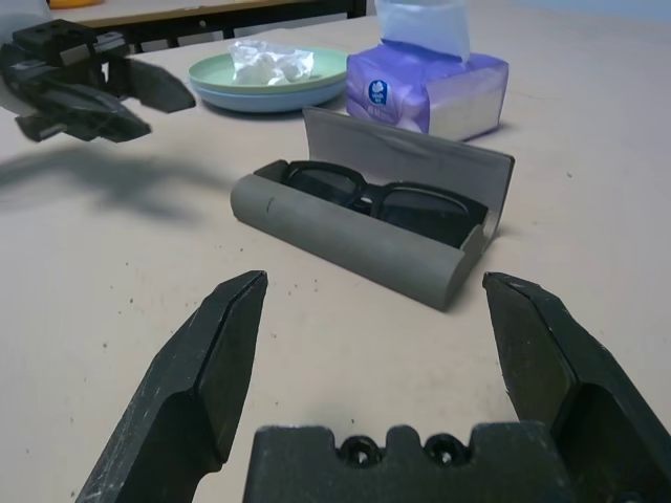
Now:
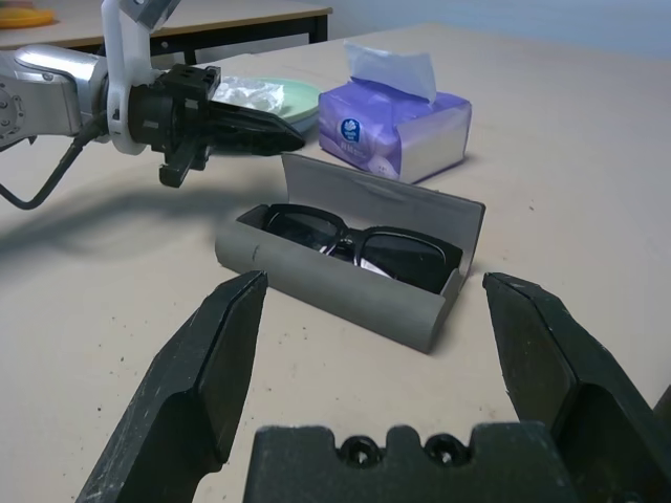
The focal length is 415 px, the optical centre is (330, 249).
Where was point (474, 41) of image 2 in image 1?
[520, 15]
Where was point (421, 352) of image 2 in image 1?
[437, 310]
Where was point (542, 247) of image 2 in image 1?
[579, 213]
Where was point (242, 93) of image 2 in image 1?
[270, 58]
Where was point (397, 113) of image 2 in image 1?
[428, 73]
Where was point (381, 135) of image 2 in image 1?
[409, 96]
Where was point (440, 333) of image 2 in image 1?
[459, 291]
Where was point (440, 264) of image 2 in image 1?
[463, 220]
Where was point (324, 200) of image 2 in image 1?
[345, 159]
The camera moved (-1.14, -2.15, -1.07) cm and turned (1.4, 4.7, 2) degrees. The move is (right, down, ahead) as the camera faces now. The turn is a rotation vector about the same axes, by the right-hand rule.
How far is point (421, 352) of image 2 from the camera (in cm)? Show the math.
Same point in image 1: (437, 310)
Lens distortion: small
With the camera's turn undone = (437, 310) rotated by (-1.4, -4.7, -2) degrees = (404, 316)
Disparity in y = 316 - 352 = -36 px
Pixels from centre = 316 - 249 = 67 px
Depth = (focal length * move down - pixels from centre * move ahead) / disparity = (415 * (-2.15) - 67 * (-1.07)) / (-36) = (-892.25 - (-71.69)) / (-36) = -820.56 / (-36) = 22.8 cm
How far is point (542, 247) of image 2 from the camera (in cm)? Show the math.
Same point in image 1: (579, 213)
Lens distortion: small
With the camera's turn undone = (579, 213) rotated by (-1.4, -4.7, -2) degrees = (533, 217)
Disparity in y = 217 - 247 = -30 px
Pixels from centre = 217 - 249 = -32 px
Depth = (focal length * move down - pixels from centre * move ahead) / disparity = (415 * (-2.15) - (-32) * (-1.07)) / (-30) = (-892.25 - 34.24) / (-30) = -926.49 / (-30) = 30.9 cm
